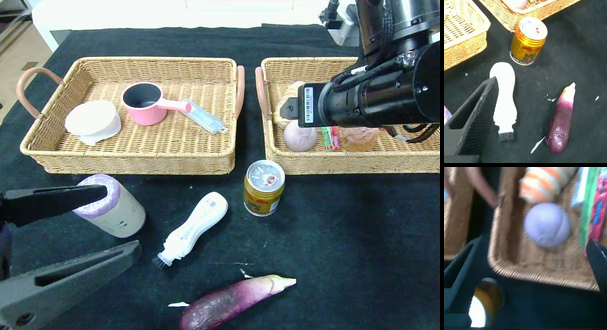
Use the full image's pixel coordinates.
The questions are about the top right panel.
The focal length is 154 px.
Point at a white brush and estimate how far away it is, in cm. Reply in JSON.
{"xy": [504, 102], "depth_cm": 27.9}
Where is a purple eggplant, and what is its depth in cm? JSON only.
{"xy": [562, 118], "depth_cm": 29.3}
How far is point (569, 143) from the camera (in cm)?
31.3
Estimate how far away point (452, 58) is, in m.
0.284
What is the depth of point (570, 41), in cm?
45.1
